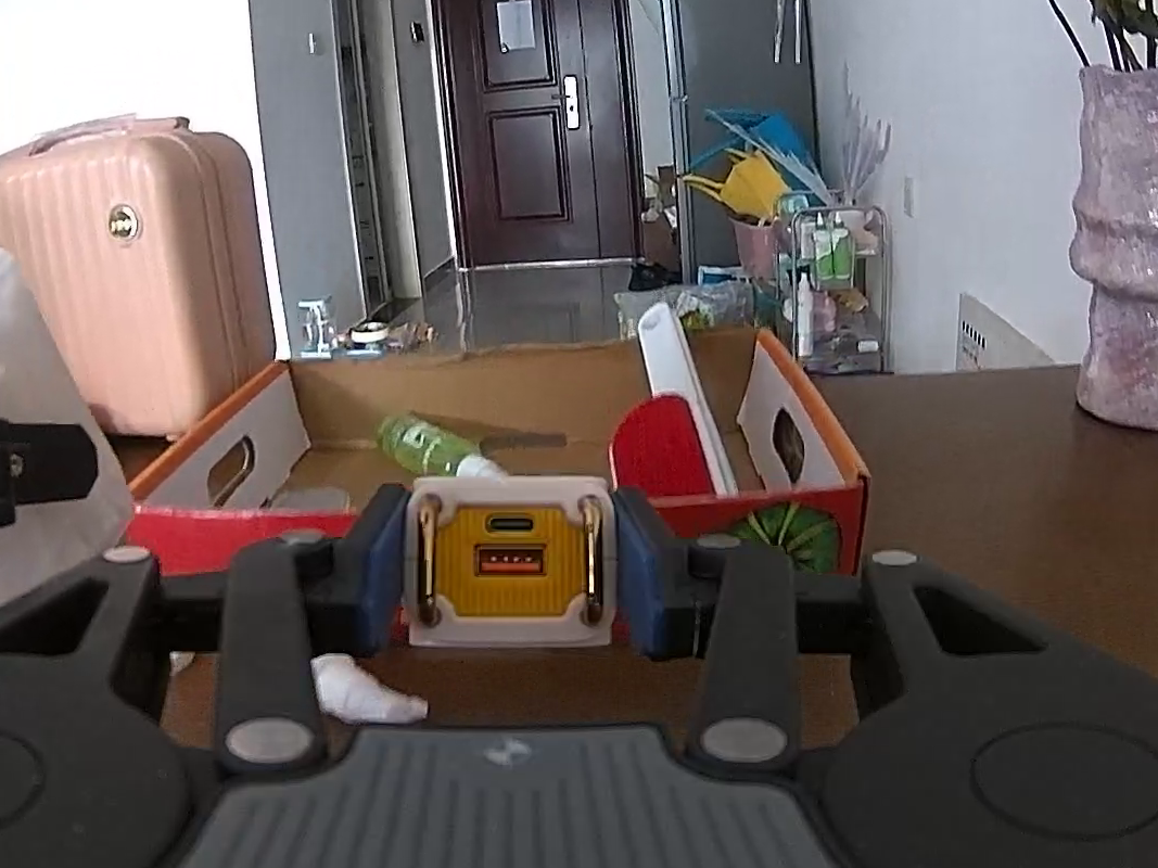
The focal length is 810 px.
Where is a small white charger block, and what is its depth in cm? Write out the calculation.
Pixel: (510, 561)
Edges: (510, 477), (510, 646)
Apparent size = 646 - 477 = 169 px
Physical size: about 2.7 cm
Depth = focal length * physical size / apparent size = 810 * 2.7 / 169 = 12.9 cm
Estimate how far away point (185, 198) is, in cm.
55.0
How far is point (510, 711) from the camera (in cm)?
29.2
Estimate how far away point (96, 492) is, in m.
0.182
